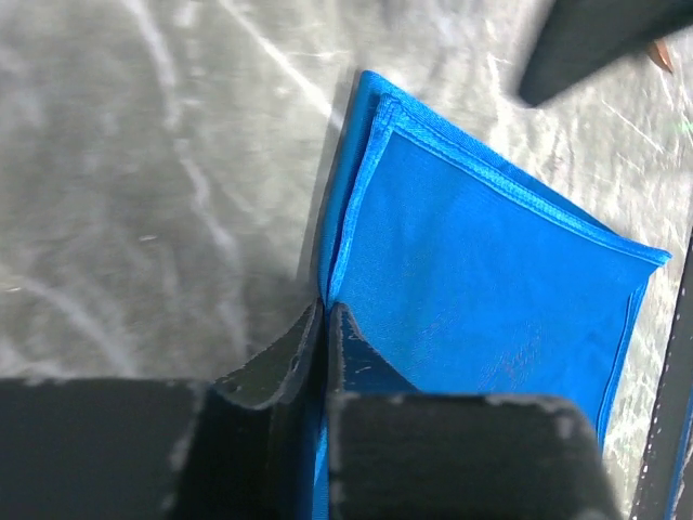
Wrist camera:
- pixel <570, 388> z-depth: 25cm.
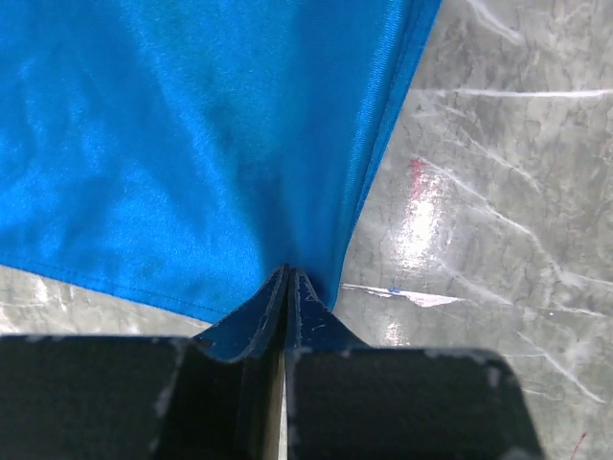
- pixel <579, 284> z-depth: 15cm.
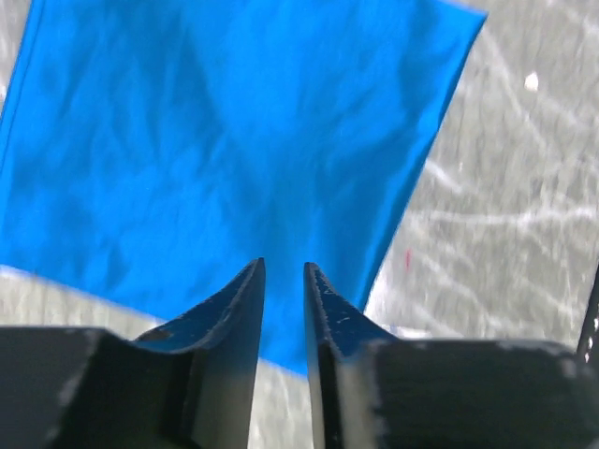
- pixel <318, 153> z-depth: 22cm.
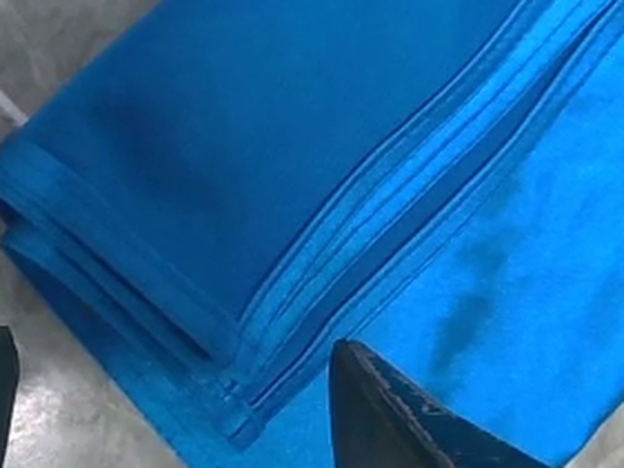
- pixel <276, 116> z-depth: 19cm.
